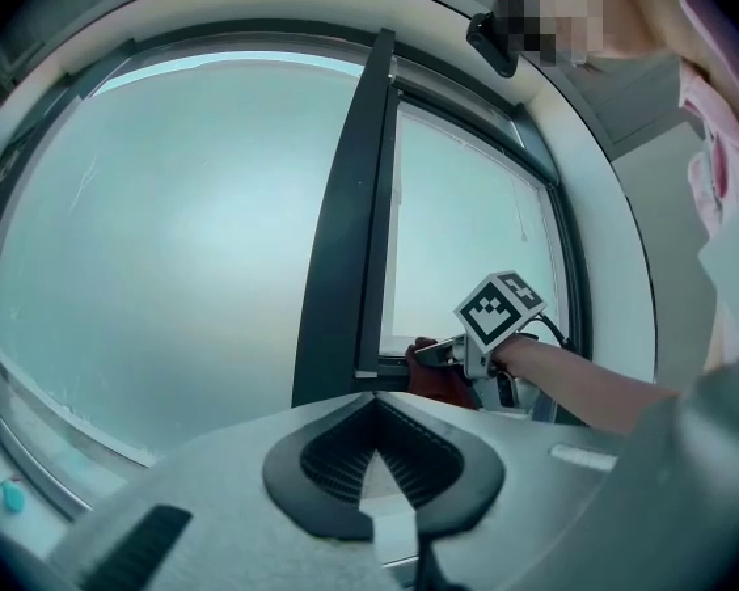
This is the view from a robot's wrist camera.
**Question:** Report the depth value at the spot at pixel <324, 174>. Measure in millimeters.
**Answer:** The camera is 398 millimeters from the spot at pixel <324, 174>.

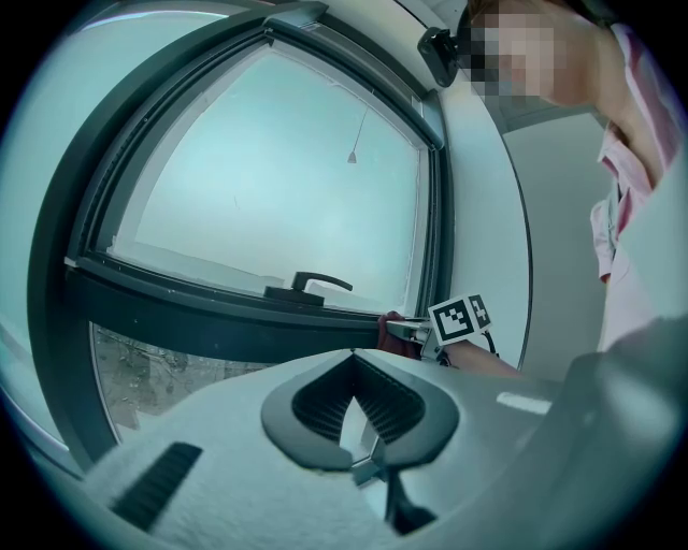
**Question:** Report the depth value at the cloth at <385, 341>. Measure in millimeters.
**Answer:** The camera is 337 millimeters from the cloth at <385, 341>.

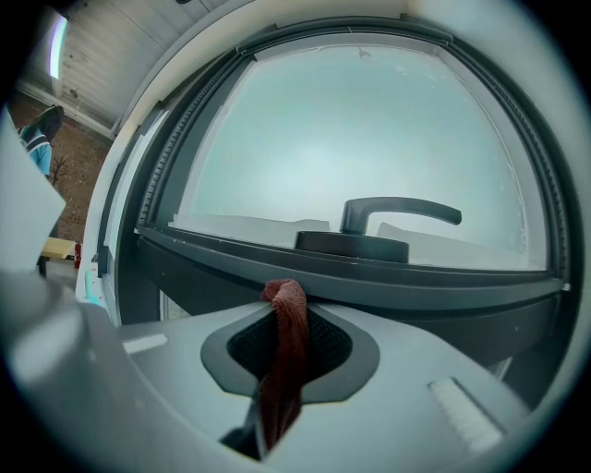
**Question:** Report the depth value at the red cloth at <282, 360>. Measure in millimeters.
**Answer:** The camera is 81 millimeters from the red cloth at <282, 360>.

